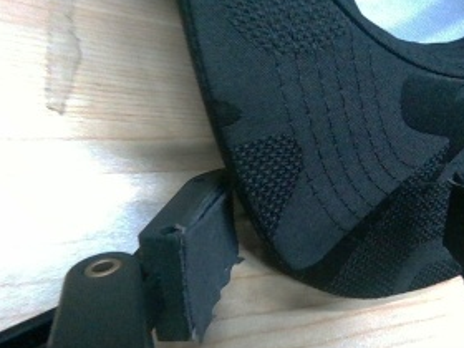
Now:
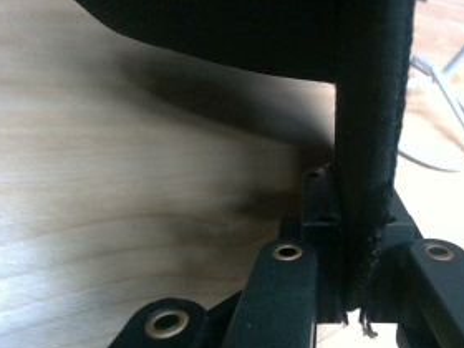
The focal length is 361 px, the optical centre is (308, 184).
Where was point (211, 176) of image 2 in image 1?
hidden
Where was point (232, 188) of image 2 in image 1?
hidden
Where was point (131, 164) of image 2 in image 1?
hidden
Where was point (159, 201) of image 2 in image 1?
hidden
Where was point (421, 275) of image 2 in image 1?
on the gripper
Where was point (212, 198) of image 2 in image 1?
hidden
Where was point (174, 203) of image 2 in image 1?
hidden
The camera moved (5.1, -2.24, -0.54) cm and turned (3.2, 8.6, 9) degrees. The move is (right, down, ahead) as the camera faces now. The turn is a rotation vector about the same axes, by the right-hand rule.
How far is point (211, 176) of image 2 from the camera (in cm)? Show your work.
In image 1: hidden, so can't triangulate
Estimated depth ≈ 16.8 cm
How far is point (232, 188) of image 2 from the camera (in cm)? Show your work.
In image 1: hidden, so can't triangulate
Estimated depth ≈ 17.0 cm
